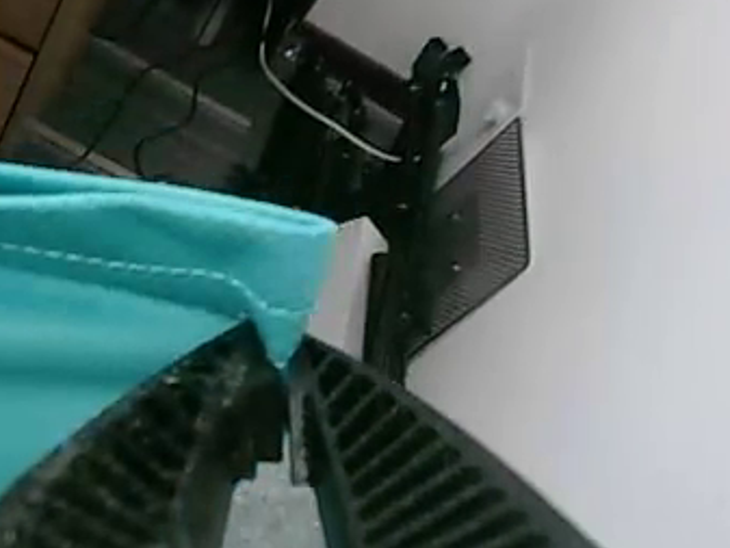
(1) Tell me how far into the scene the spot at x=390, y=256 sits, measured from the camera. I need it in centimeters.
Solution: 116.1 cm
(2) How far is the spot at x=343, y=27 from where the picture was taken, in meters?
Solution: 1.427 m
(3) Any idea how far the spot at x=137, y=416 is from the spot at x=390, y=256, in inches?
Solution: 41.4 in
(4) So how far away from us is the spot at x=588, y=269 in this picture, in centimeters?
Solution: 90.4 cm
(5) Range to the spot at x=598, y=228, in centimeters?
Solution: 91.4 cm
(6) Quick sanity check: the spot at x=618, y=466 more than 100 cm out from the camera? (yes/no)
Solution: no
